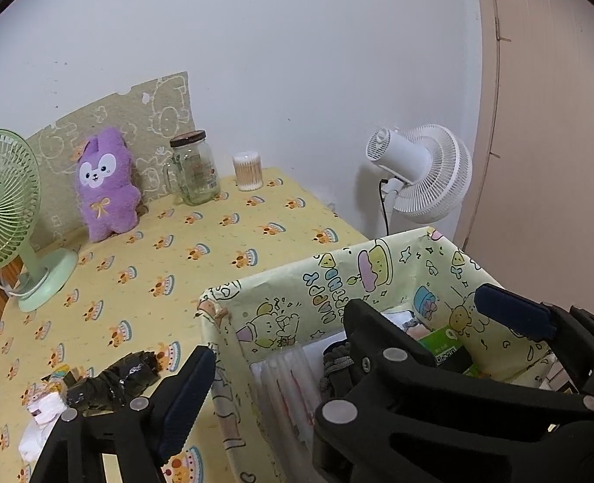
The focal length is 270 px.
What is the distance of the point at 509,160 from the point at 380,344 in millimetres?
1103

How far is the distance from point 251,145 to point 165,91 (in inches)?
9.74

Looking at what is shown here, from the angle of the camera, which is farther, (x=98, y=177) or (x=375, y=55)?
(x=375, y=55)

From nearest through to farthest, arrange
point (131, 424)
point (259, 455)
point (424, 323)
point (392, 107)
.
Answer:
point (131, 424) → point (259, 455) → point (424, 323) → point (392, 107)

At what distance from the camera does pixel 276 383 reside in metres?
0.183

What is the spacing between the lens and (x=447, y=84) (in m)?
0.737

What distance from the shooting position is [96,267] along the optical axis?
37.0 centimetres

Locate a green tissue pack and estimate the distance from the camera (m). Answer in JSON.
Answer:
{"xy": [446, 349], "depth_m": 0.168}

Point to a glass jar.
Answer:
[195,170]

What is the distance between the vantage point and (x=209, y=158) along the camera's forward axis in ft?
1.587

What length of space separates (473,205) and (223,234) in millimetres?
1090

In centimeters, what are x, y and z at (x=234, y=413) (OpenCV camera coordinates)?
(-2.9, 7.6, 10.0)

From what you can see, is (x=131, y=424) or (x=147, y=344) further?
(x=147, y=344)

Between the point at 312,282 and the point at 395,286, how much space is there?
0.085m

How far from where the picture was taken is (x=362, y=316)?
9.8 centimetres

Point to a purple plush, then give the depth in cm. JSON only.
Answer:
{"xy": [108, 183], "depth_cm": 41.4}

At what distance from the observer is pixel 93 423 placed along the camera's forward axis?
53 mm

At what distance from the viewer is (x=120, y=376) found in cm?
18.1

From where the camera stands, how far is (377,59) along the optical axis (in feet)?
2.013

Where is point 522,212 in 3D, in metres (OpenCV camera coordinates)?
(0.863, -0.150, 0.761)
